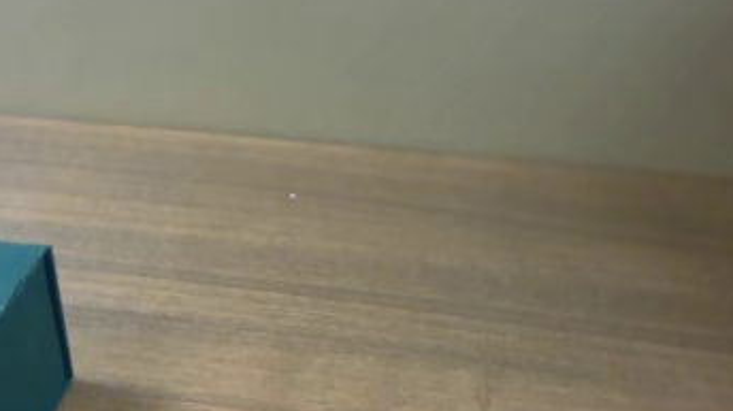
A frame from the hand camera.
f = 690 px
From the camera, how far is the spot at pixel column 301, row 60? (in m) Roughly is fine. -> 0.60 m
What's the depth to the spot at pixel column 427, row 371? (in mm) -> 376 mm
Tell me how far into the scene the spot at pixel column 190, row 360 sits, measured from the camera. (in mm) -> 364 mm
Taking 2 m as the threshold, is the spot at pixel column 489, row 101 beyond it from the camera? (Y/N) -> N
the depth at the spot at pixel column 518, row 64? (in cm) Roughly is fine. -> 60 cm
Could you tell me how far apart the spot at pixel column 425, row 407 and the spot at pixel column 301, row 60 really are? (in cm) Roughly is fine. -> 35 cm
